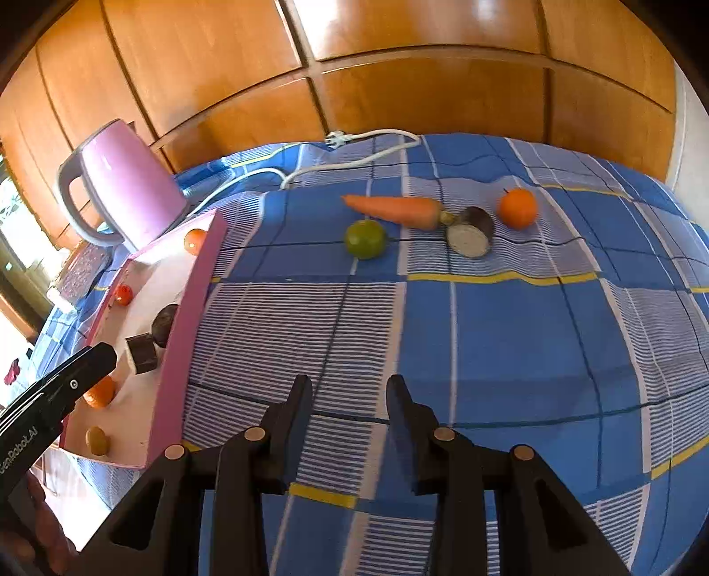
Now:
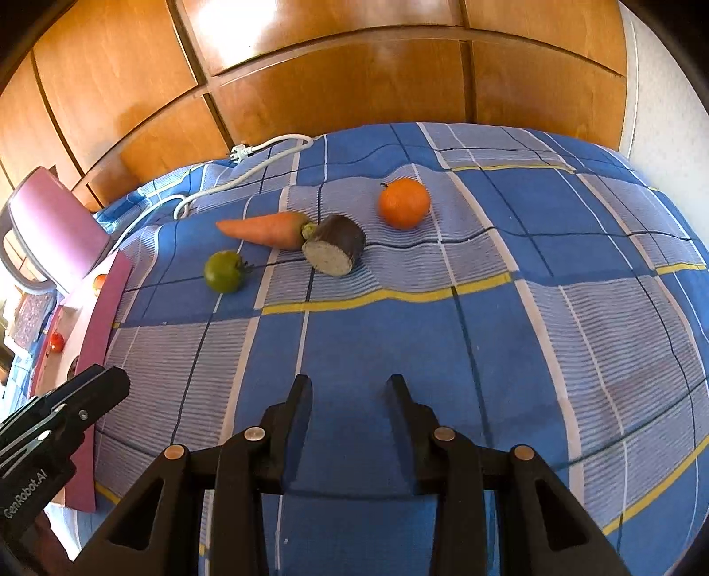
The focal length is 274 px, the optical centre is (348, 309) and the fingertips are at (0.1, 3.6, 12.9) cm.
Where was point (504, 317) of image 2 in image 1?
[594, 303]
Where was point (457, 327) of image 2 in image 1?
[565, 306]
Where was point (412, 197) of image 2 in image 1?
[527, 203]
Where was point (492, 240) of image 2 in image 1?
[580, 247]
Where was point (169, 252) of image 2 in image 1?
[278, 218]
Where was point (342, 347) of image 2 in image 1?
[488, 311]
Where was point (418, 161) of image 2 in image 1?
[517, 174]
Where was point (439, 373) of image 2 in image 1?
[557, 337]
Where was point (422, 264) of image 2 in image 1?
[534, 258]
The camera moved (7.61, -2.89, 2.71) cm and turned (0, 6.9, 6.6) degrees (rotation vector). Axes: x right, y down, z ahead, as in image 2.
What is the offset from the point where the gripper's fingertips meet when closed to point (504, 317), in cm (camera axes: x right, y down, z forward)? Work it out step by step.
Match in image 1: (594, 303)
Lens distortion: too large to triangulate
Depth ≈ 13.4 cm
Right of the camera ≈ 8.7 cm
Down from the camera ≈ 0.4 cm
Offset = (right, down, depth) − fingertips = (8.7, 0.4, 13.4) − (0.1, 3.6, 12.9) = (8.6, -3.2, 0.5) cm
Between the fingers? no
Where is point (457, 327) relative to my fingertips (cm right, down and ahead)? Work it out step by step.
Match in image 1: (565, 306)
Lens distortion: too large to triangulate
Depth ≈ 14.1 cm
Right of the camera ≈ 6.0 cm
Down from the camera ≈ 1.0 cm
Offset = (right, down, depth) − fingertips = (6.0, 1.0, 14.1) − (0.1, 3.6, 12.9) = (5.9, -2.6, 1.2) cm
Between the fingers? no
